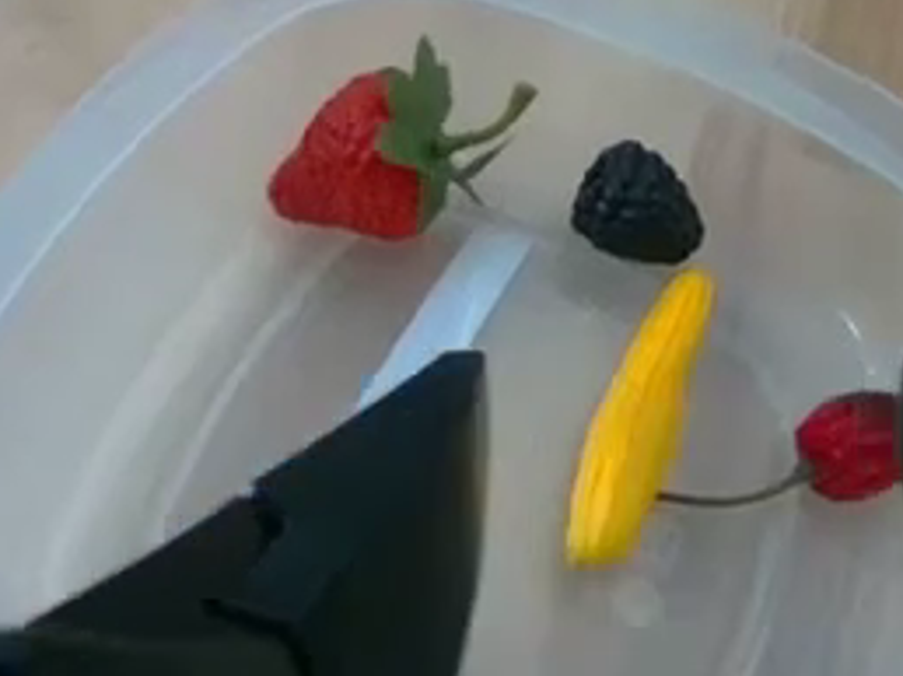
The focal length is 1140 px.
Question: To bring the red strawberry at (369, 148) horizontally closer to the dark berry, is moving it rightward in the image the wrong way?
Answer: No

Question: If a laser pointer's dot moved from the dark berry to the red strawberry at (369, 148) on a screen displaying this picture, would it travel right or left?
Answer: Left

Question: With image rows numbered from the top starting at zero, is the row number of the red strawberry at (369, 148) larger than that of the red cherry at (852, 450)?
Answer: No

